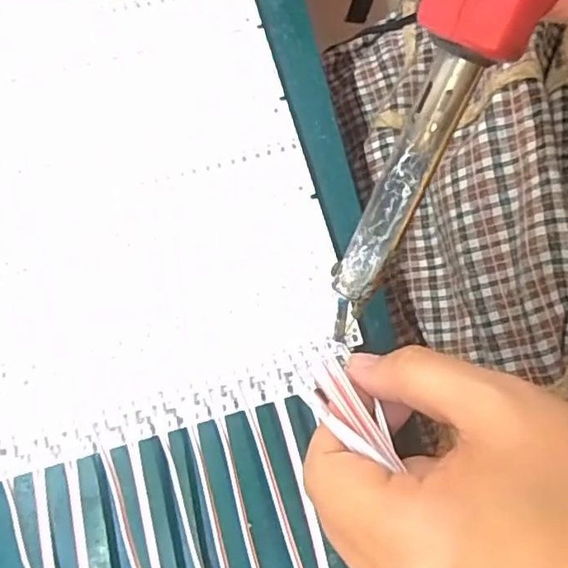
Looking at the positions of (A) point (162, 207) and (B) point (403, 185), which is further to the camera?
(A) point (162, 207)

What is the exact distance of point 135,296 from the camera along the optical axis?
225 mm

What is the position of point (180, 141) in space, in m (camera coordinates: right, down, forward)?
(-0.044, -0.061, 0.239)

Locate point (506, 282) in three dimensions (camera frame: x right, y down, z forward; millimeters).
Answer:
(103, -1, 257)

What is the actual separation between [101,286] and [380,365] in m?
0.113

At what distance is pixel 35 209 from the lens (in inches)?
9.12

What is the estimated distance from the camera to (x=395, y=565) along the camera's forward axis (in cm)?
14.6

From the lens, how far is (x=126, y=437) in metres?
0.220

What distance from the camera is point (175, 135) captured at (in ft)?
0.784

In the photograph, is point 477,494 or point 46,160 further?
point 46,160

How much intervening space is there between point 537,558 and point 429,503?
2.9 cm

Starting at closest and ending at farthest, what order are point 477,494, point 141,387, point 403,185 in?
point 477,494
point 403,185
point 141,387

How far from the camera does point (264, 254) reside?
230 mm

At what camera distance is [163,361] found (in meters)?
0.219

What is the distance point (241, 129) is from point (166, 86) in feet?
0.130

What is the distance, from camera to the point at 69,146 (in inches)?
9.40

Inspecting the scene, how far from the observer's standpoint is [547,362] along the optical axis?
0.239 m

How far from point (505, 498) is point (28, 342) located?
0.573 ft

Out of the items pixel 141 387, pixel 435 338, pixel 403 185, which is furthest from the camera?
pixel 435 338

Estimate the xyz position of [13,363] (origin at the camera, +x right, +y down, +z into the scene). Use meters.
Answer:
(-0.102, 0.030, 0.218)

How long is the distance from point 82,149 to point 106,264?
0.170 ft

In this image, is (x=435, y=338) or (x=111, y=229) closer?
(x=111, y=229)
